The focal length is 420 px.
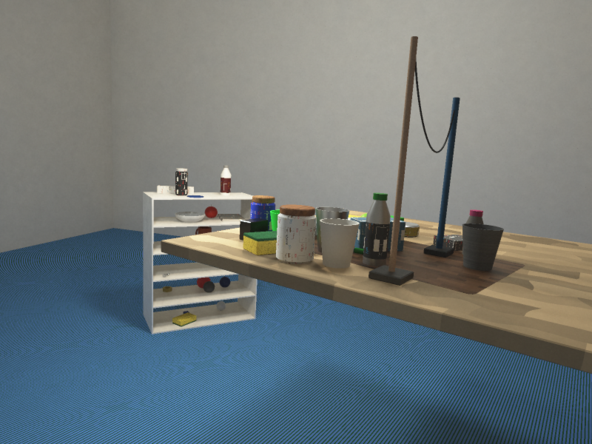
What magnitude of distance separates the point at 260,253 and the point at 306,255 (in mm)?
114

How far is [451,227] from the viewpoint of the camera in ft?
4.830

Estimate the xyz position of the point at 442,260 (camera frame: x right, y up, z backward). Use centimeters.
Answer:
(33.9, -9.0, -97.2)

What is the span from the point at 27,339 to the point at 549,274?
2262mm

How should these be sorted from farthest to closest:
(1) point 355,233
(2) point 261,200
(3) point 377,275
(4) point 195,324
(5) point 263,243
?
(4) point 195,324
(2) point 261,200
(5) point 263,243
(1) point 355,233
(3) point 377,275

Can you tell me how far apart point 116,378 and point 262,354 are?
0.660 metres

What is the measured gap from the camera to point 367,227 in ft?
2.925

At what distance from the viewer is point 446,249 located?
3.390ft

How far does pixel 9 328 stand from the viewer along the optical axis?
7.143 ft

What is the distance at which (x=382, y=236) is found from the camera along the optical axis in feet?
2.886

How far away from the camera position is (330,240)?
0.845 m

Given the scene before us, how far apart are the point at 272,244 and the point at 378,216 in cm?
24.1

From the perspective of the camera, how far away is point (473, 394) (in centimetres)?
181.1

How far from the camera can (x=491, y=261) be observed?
2.960 feet

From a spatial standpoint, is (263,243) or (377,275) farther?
(263,243)

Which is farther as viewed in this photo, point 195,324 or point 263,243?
point 195,324

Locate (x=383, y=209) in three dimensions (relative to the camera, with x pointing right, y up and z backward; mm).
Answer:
(183, 27, -877)

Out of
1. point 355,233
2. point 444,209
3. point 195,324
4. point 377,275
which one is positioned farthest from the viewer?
point 195,324

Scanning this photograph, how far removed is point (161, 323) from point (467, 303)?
1.983 metres

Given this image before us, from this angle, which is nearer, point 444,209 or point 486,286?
point 486,286

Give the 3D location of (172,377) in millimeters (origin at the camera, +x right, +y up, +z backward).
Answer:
(-533, -670, -1813)

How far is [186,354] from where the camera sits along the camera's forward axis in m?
2.013

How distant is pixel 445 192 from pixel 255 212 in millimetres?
485
